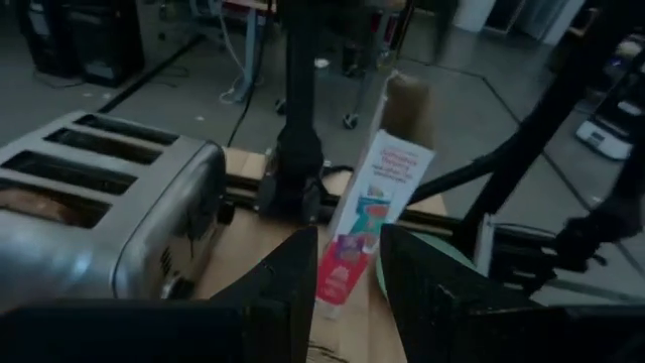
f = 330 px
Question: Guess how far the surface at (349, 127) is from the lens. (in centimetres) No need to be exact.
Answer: ~284 cm

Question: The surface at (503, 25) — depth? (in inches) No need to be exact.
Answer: ~218 in

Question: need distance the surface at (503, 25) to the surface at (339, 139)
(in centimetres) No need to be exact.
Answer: ~473 cm

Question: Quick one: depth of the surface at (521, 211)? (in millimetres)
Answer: ~2375 mm

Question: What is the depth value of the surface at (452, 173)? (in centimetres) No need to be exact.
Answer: ~58 cm

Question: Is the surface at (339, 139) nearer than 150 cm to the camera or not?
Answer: no

